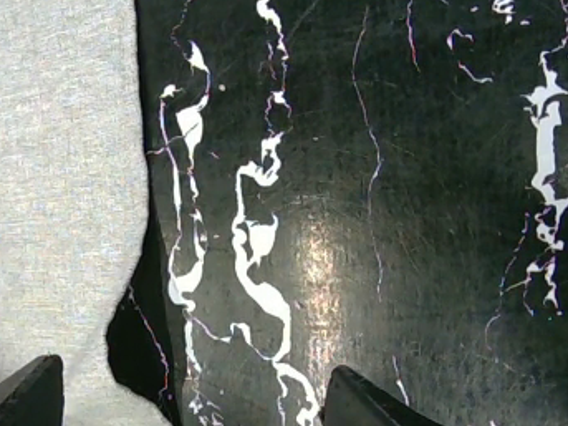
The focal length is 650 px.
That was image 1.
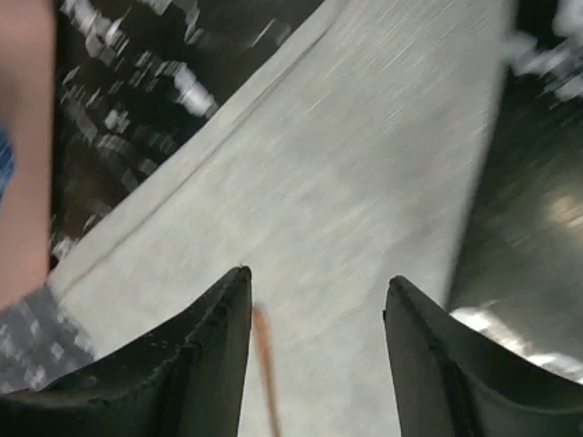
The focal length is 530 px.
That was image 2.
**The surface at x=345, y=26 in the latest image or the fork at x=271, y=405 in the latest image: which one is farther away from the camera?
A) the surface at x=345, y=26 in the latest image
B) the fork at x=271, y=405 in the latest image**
B) the fork at x=271, y=405 in the latest image

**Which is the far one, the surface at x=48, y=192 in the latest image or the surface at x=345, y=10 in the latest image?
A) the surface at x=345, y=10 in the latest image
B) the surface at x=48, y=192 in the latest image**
B) the surface at x=48, y=192 in the latest image

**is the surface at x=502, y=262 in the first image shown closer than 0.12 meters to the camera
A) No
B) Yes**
A) No

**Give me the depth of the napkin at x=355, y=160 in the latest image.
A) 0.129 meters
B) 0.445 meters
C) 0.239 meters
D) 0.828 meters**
C) 0.239 meters

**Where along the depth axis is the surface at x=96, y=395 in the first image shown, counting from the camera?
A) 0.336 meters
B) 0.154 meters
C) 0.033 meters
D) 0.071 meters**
A) 0.336 meters

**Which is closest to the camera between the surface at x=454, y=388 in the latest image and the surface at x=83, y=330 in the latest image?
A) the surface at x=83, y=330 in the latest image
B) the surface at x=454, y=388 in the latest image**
B) the surface at x=454, y=388 in the latest image

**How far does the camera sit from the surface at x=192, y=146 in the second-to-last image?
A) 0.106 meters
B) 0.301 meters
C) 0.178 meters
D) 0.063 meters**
B) 0.301 meters

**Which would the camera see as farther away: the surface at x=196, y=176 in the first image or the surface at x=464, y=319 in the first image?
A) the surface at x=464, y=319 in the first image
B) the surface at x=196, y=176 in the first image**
B) the surface at x=196, y=176 in the first image

